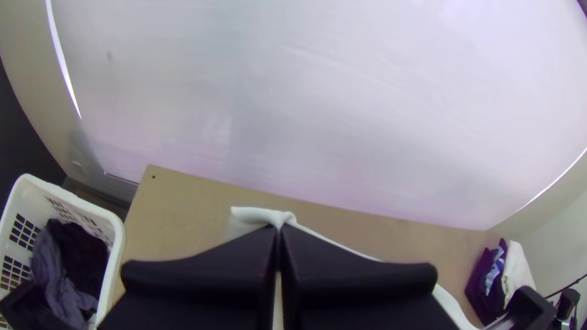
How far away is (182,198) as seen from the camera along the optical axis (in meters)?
0.391

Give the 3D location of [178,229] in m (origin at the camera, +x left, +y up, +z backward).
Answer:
(0.200, -0.114, -0.356)

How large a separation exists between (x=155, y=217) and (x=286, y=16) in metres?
0.405

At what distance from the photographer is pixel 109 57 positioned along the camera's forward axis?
1.098 ft

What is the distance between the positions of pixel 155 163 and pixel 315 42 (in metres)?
0.579

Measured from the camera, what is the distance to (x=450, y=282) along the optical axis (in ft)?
1.462

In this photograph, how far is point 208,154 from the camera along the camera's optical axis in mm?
564

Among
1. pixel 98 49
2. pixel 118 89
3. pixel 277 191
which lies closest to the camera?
pixel 98 49

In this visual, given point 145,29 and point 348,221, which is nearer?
point 145,29

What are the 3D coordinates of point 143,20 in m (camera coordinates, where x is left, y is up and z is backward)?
(0.264, 0.264, -0.284)

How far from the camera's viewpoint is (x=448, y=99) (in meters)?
0.376

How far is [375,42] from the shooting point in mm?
317

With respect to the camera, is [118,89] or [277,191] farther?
[277,191]

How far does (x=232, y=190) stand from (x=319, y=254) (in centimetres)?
39.2

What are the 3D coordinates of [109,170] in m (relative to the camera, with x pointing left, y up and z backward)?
(0.733, -0.020, -0.702)

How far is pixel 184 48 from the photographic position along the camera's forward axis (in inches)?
13.37

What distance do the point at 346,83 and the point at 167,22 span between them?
1.113 ft

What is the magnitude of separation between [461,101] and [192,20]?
53.4cm

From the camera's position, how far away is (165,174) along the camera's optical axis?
404 mm

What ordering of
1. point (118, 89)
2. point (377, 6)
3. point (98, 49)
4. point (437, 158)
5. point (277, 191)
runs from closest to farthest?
point (377, 6) → point (98, 49) → point (118, 89) → point (437, 158) → point (277, 191)

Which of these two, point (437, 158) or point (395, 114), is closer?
point (395, 114)

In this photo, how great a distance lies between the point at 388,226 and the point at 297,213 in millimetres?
226

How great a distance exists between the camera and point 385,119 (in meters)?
0.442
